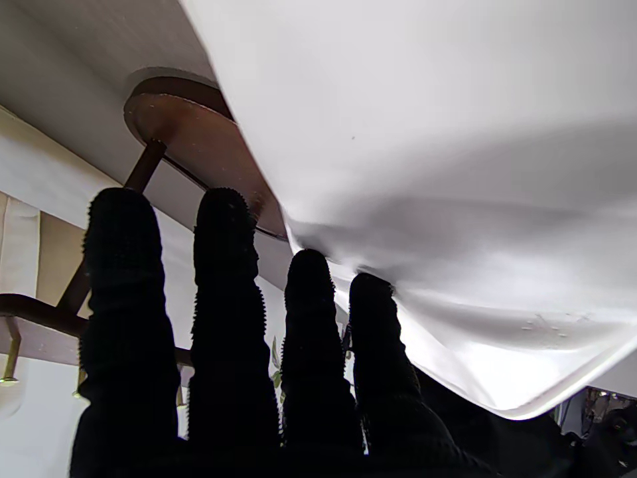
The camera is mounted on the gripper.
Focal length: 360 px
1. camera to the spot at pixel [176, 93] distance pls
8.7 inches
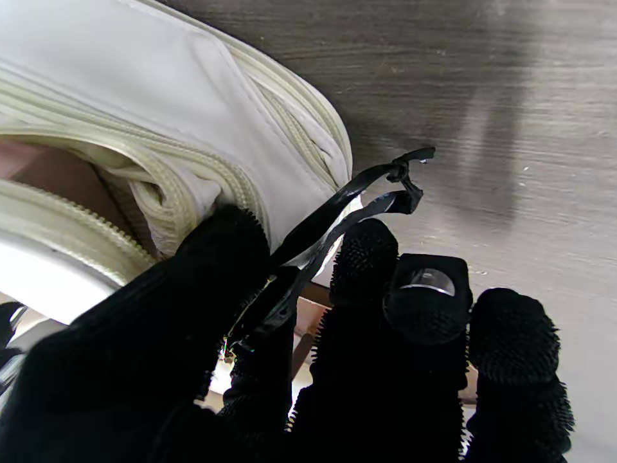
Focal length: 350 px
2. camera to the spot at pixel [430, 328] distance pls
3.2 inches
